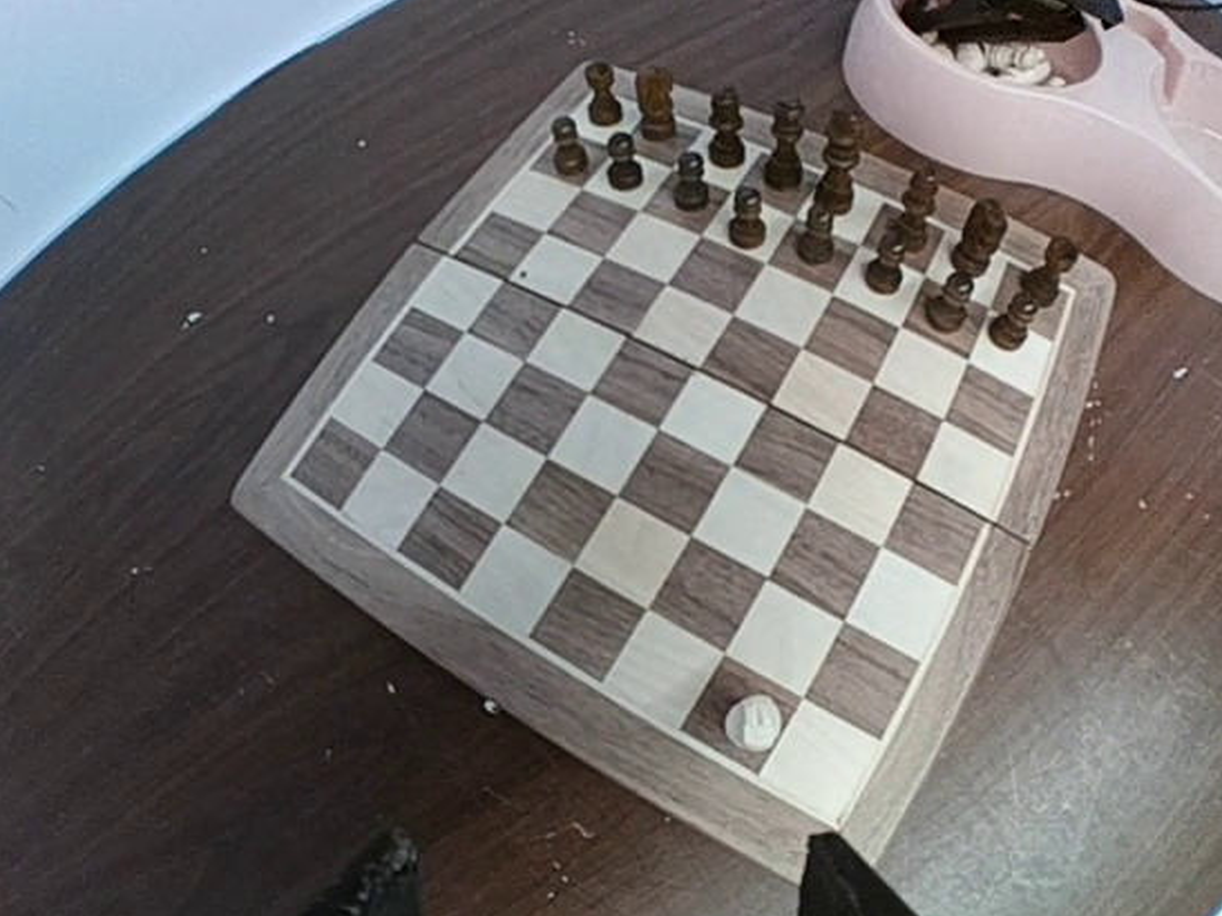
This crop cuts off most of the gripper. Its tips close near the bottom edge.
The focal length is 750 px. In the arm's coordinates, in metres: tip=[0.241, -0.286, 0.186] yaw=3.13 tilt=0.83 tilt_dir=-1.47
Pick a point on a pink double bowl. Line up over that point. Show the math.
Pink double bowl: at (1160, 137)
Going straight down, the gripper lands at: (671, 817)
Error right in the image: about 0.256 m
Error up in the image: about 0.273 m
Image right, in the arm's axes = (cos(yaw), sin(yaw)) = (cos(3.13), sin(3.13)) = (-1.000, 0.012)
Image up, in the arm's axes = (-sin(yaw), cos(yaw)) = (-0.012, -1.000)
Move = error right * image right + error up * image up = 0.256 * (-1.000, 0.012) + 0.273 * (-0.012, -1.000) = (-0.259, -0.270) m
Goal = tip + move = (0.241, -0.286) + (-0.259, -0.270) = (-0.018, -0.556) m
Length of the move = sqrt((-0.259)^2 + (-0.270)^2) = 0.374 m
Lined up before moving (within 0.02 m)? 0.374 >= 0.02, so no
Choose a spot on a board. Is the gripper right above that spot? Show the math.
Board: at (655, 472)
Going straight down, the gripper lands at: (671, 817)
Error right in the image: about -0.002 m
Error up in the image: about 0.122 m
Image right, in the arm's axes = (cos(yaw), sin(yaw)) = (cos(3.13), sin(3.13)) = (-1.000, 0.012)
Image up, in the arm's axes = (-sin(yaw), cos(yaw)) = (-0.012, -1.000)
Move = error right * image right + error up * image up = -0.002 * (-1.000, 0.012) + 0.122 * (-0.012, -1.000) = (0.001, -0.122) m
Goal = tip + move = (0.241, -0.286) + (0.001, -0.122) = (0.242, -0.408) m
Length of the move = sqrt(0.001^2 + (-0.122)^2) = 0.122 m
Lined up (within 0.02 m)? 0.122 >= 0.02, so no
